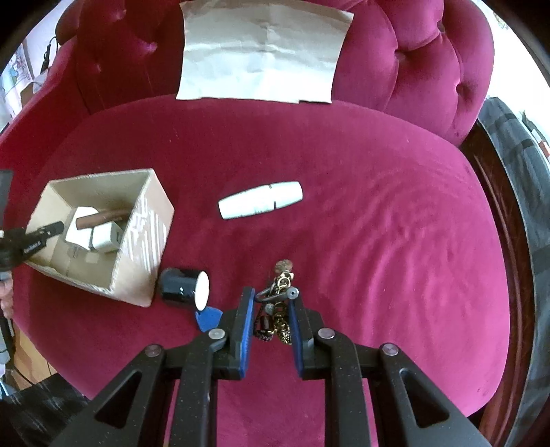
pixel [188, 105] camera depth: 31.8 cm.
deeper of pixel [403, 334] and pixel [223, 402]: Pixel [403, 334].
measured depth of pixel [298, 274]: 20.4 cm.
pixel [371, 152] depth: 27.6 cm.
pixel [187, 331] camera depth: 17.5 cm.
